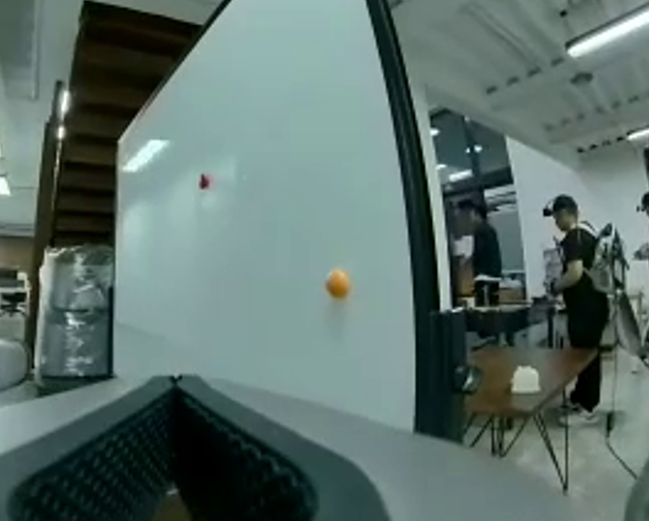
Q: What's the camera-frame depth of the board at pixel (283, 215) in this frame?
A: Approx. 50 cm.
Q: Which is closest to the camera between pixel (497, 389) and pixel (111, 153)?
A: Pixel (497, 389).
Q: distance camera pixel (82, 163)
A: Approx. 234 cm.
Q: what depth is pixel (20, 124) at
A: Approx. 251 cm.
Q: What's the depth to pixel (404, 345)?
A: Approx. 37 cm.
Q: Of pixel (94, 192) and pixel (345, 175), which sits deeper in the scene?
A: Pixel (94, 192).
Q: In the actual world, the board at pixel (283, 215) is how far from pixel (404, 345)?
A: Approx. 23 cm.
